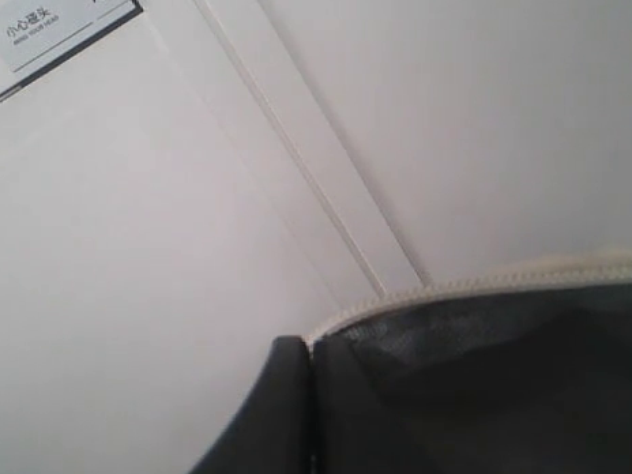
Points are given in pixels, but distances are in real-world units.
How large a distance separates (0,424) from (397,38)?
0.699m

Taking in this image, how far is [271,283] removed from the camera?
2.988 feet

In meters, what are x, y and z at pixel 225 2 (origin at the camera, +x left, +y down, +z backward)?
(0.108, -0.279, -0.786)

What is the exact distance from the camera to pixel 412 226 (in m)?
0.955

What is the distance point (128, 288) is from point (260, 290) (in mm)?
173

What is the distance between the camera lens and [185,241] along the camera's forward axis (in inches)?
33.76

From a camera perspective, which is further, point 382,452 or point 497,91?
point 497,91

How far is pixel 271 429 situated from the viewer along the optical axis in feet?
0.282

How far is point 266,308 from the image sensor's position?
0.918 metres

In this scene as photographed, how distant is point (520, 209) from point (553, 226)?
0.226ft

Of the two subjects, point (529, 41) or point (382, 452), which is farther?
point (529, 41)

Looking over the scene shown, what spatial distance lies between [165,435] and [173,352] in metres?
0.120

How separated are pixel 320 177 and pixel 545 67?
0.361 metres

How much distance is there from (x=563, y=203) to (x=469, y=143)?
0.196 metres

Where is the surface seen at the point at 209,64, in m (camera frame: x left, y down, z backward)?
(0.130, -0.209, -0.803)

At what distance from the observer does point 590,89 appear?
3.239ft

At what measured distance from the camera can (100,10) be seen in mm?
748

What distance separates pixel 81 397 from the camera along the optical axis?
869 mm

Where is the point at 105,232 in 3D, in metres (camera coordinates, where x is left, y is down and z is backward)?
(0.259, -0.006, -0.822)

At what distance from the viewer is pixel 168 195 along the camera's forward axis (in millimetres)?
833
